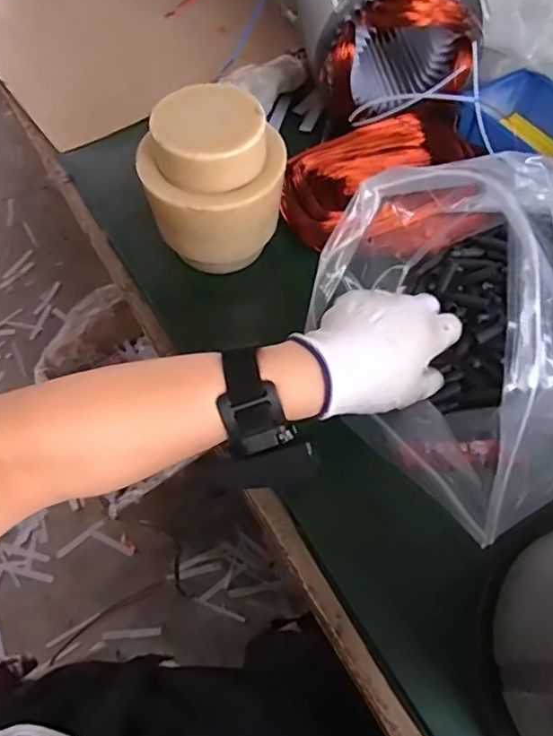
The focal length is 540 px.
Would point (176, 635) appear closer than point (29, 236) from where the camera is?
Yes

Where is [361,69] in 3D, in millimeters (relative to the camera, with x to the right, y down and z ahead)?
(83, -293, 535)

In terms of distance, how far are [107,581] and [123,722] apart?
720 millimetres

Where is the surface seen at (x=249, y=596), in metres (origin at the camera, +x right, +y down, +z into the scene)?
(-0.056, 0.464, 1.091)

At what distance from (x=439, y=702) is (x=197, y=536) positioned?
2.687 ft

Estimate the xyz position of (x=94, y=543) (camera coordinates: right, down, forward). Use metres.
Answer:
(-0.389, 0.376, 1.145)

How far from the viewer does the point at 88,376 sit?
321 millimetres

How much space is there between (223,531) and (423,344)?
88.4cm

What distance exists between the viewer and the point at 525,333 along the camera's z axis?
0.933ft

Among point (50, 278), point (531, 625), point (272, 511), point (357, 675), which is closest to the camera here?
point (531, 625)

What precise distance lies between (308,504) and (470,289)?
0.765ft

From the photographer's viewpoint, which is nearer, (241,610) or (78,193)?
(78,193)

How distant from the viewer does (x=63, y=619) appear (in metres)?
1.07

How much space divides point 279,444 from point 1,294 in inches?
56.72

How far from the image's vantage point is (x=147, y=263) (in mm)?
491

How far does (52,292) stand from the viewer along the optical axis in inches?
58.66

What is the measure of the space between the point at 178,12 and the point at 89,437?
65.2cm

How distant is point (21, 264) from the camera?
155.3 cm

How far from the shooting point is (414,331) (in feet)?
1.15

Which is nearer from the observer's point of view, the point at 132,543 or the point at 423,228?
the point at 423,228

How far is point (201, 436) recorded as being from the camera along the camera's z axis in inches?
12.87

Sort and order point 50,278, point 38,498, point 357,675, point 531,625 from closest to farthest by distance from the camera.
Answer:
point 531,625, point 38,498, point 357,675, point 50,278

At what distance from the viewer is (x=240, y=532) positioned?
1.13 m
